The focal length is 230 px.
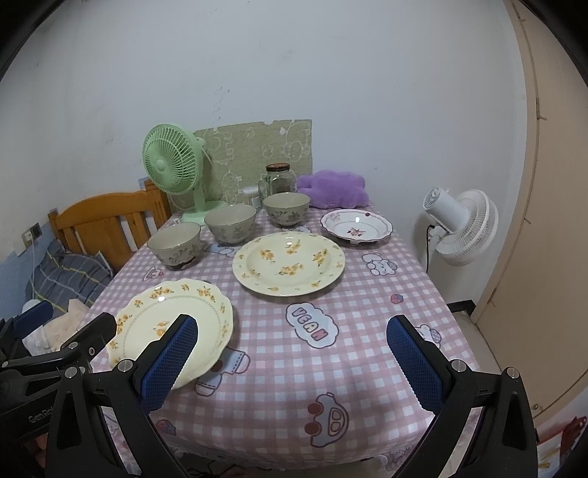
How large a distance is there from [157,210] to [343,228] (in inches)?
27.13

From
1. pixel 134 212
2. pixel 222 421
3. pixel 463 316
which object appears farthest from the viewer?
pixel 463 316

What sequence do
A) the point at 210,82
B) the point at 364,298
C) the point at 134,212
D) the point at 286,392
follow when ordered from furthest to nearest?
1. the point at 134,212
2. the point at 210,82
3. the point at 364,298
4. the point at 286,392

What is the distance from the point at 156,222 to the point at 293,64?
76.6 cm

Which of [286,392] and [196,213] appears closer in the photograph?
[286,392]

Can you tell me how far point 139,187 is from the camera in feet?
2.421

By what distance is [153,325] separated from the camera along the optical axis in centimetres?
30.7

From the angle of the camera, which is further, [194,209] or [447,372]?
[194,209]

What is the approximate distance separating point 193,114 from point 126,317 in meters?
0.659

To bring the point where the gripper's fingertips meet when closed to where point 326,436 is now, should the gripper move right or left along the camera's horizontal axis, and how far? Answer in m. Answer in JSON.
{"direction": "right", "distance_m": 0.035}

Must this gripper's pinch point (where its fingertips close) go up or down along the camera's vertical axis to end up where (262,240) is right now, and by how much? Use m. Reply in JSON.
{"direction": "up", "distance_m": 0.061}

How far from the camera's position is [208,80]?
21.60 inches

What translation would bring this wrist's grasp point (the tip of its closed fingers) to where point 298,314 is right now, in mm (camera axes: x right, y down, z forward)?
(9, 59, 211)

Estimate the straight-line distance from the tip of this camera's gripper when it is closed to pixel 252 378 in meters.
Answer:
0.176

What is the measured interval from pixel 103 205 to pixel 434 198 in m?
1.313

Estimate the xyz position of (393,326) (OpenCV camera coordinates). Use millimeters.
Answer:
(52, 38, 103)

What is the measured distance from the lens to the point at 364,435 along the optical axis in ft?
0.569

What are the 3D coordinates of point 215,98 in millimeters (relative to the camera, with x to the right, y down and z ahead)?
(-250, -503, 588)

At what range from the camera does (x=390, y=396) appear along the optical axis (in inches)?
8.25

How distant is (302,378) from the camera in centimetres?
24.6

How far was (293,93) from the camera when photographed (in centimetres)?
58.8

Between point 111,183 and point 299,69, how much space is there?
0.866m

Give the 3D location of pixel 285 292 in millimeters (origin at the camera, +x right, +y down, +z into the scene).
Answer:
(-10, 60, 335)

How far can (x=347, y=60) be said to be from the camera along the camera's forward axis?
1.695 ft

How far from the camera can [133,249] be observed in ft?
2.918

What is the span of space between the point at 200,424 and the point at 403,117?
0.925 m

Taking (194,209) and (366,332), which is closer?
(366,332)
